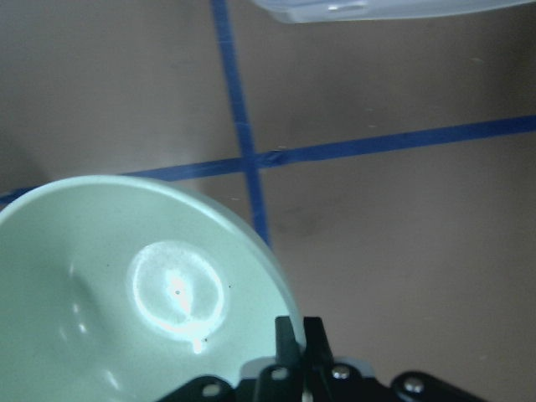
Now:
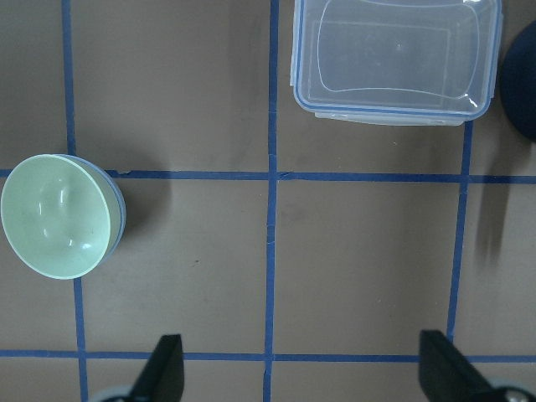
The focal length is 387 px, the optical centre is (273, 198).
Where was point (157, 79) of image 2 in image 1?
[18, 23]
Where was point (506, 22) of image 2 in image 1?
out of view
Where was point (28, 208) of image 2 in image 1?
out of view
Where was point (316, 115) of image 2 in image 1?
[300, 17]
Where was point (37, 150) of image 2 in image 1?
out of view
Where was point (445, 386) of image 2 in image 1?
on the gripper
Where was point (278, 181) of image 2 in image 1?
[262, 170]
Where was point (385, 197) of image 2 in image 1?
[472, 170]
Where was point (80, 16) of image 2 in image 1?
out of view
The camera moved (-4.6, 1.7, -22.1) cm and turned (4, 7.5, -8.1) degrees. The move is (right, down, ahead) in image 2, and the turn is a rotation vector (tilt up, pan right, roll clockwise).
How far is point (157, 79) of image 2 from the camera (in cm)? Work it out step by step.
Same point in image 1: (18, 23)
Lens distortion: small
Without the rotation = (18, 23) rotated by (-4, -7.5, 8.1) degrees = (-23, 0)
Shift in x = -23 - 157 = -180 px
Pixels from centre = -23 - 273 = -296 px
Depth = (focal length · move right - pixels from centre · move ahead) / shift = (387 · (-4.6) - (-296) · (-22.1)) / (-180) = (-1780.2 - 6541.6) / (-180) = -8321.8 / (-180) = 46.2 cm
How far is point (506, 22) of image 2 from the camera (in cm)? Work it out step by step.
Same point in image 1: out of view, so can't triangulate
Depth by eye ≈ 45.2 cm
